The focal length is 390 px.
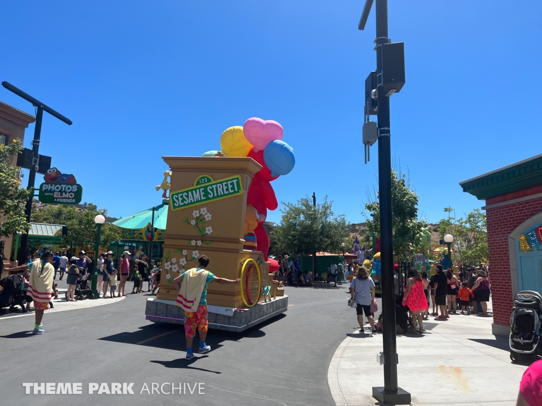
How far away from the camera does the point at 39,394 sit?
4422 mm

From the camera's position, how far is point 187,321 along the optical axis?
20.8 ft

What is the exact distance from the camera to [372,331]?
9.47 m

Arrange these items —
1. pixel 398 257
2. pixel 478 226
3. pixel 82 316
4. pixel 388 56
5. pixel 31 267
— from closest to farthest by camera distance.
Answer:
pixel 388 56 < pixel 31 267 < pixel 82 316 < pixel 398 257 < pixel 478 226

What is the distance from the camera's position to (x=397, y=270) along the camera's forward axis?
420 inches

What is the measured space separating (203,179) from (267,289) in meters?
3.41

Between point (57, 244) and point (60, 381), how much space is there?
122 feet

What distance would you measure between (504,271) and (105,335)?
8.90 meters

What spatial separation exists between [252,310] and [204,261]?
2461 mm

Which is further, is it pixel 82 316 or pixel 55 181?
pixel 55 181

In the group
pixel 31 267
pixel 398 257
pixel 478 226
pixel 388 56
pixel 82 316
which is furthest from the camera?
pixel 478 226

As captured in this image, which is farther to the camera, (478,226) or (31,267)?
(478,226)

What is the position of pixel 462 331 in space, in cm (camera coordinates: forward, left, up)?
(1002, -494, -330)

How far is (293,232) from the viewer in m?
28.7

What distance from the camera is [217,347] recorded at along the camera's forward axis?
7.15m

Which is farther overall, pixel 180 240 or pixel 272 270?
pixel 272 270

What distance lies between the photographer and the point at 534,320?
6.75m

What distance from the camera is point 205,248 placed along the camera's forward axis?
831 cm

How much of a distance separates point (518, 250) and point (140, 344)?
8.17 metres

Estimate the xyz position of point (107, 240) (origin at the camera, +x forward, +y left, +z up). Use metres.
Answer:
(32.16, 13.49, -3.13)

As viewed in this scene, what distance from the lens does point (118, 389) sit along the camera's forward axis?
4672mm

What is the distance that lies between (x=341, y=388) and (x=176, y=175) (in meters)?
5.64

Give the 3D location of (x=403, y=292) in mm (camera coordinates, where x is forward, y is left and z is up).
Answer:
(10094, -3438, -2326)
